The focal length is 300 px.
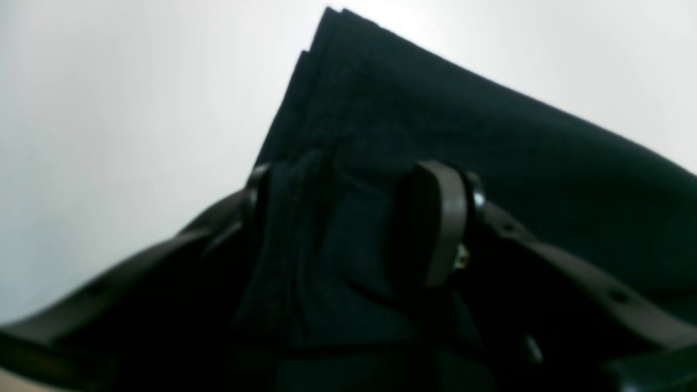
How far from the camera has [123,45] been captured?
150mm

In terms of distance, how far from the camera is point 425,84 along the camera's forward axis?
0.131 metres

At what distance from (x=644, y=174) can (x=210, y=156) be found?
0.688 feet

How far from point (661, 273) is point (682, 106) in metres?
0.102

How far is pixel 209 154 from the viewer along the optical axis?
0.152 metres

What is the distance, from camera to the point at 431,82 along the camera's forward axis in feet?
0.433

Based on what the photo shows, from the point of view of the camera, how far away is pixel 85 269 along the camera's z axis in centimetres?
14.7

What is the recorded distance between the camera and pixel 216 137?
0.153 metres

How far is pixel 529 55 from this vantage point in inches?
6.13

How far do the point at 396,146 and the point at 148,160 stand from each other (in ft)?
0.409

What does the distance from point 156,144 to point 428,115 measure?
135 mm

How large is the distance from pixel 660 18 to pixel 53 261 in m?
0.348

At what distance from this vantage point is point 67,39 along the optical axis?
0.488ft

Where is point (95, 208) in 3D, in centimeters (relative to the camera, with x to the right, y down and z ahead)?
(-13.0, 0.5, 14.7)

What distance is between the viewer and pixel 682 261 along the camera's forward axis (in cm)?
13.6

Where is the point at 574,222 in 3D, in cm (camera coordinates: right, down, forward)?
(10.1, 1.1, 13.5)

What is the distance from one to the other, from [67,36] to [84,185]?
3.07 inches

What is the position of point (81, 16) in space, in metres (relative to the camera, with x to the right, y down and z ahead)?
(-0.141, -0.095, 0.149)
